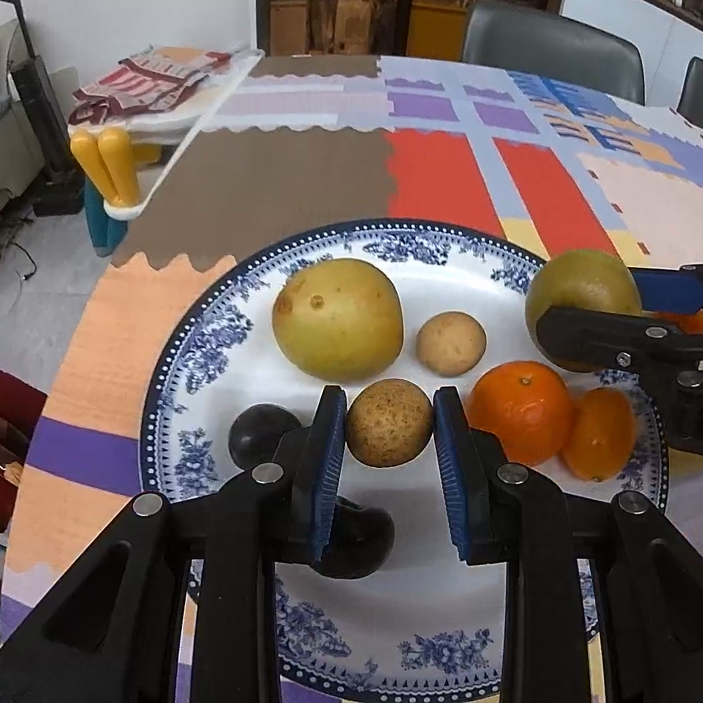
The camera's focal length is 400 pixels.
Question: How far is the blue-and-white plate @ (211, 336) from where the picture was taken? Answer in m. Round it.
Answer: ~0.16 meters.

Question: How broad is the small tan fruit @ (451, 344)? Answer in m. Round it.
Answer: ~0.03 meters.

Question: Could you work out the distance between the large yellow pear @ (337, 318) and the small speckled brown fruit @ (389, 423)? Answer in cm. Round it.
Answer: ~4 centimeters.

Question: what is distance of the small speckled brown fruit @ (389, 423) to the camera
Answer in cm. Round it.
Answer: ~11 centimeters.

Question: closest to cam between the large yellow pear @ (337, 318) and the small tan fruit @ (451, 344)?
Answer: The large yellow pear.

